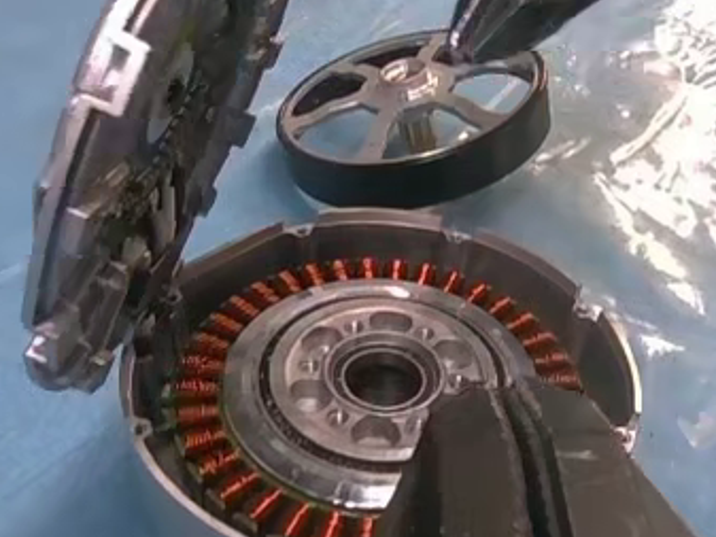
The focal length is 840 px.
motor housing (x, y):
(364, 427)
